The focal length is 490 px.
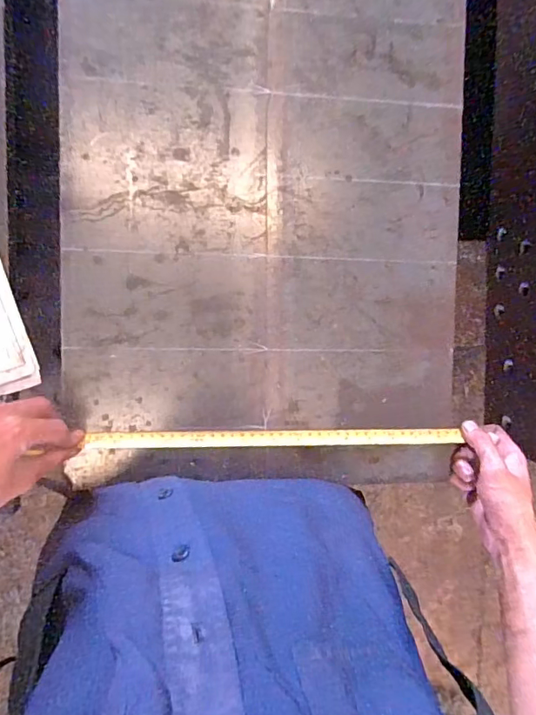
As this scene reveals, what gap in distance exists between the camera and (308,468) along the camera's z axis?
509mm

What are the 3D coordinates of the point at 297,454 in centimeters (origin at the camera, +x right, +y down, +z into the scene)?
(3.0, 10.0, 50.4)

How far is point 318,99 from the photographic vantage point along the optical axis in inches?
19.18

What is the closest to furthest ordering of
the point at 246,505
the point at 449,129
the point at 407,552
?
the point at 246,505, the point at 449,129, the point at 407,552

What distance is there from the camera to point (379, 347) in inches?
20.01

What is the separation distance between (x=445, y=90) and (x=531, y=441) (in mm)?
588

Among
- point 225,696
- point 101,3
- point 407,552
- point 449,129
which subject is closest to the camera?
point 225,696

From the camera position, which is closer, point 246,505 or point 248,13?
point 246,505

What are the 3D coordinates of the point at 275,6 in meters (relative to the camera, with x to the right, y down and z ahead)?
(0.007, -0.339, 0.471)

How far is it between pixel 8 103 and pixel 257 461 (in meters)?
0.411

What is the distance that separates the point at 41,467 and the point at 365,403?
0.316 meters

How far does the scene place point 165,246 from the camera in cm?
47.5

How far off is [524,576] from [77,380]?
44.9cm

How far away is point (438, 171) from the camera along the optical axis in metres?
0.501

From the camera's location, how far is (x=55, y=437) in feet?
1.409

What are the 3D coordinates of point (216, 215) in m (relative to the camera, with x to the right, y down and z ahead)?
(-0.051, -0.139, 0.479)

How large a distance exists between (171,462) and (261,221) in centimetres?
25.6

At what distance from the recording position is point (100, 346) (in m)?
0.473

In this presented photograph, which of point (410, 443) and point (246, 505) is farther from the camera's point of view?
point (410, 443)

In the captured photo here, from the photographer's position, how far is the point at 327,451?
0.507 m

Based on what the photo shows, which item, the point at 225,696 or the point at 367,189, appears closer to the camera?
the point at 225,696

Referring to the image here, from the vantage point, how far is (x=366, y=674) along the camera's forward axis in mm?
247

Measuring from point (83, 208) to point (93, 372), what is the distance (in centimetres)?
15.6
